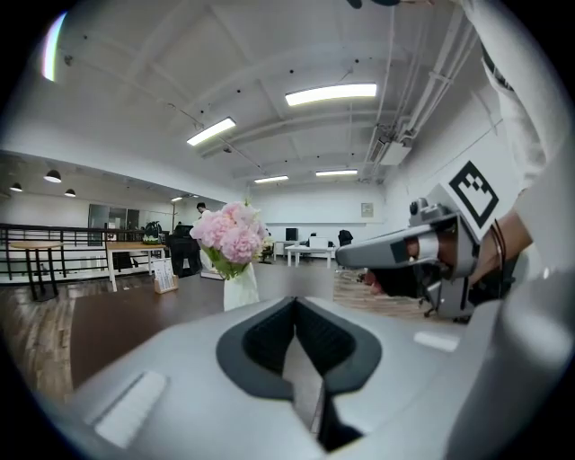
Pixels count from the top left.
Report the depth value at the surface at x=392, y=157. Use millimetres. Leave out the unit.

2509

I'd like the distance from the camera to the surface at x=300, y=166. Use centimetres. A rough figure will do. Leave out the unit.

408

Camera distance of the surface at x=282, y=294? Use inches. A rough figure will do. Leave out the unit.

22

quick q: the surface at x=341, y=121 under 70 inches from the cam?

no

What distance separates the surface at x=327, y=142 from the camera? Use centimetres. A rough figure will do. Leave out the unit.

316

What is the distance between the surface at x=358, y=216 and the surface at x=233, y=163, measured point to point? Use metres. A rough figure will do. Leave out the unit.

4.86

